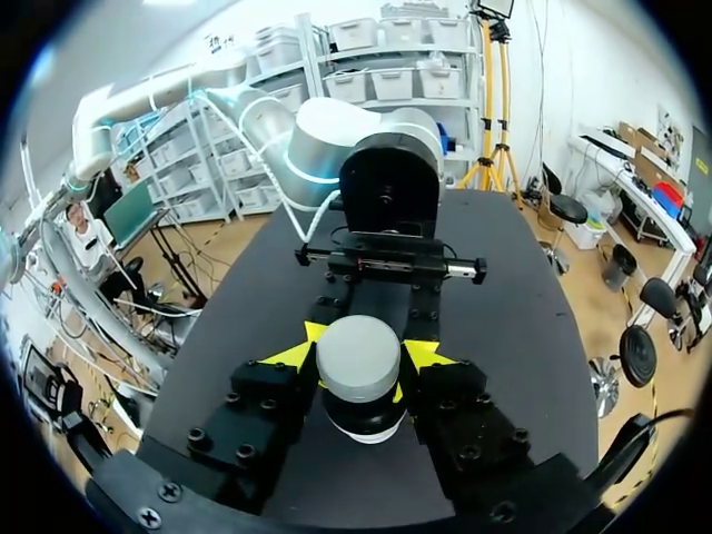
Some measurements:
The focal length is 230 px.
measured depth of the point at (346, 419)	0.12 metres.
measured depth of the point at (406, 63)	1.34 metres.
measured depth of the point at (546, 164)	1.68 metres.
measured depth of the point at (329, 73)	1.35 metres.
measured depth of the point at (458, 177)	1.82 metres.
measured depth of the point at (381, 269)	0.17 metres.
real distance the point at (381, 269) to the point at (329, 73)	1.89 metres.
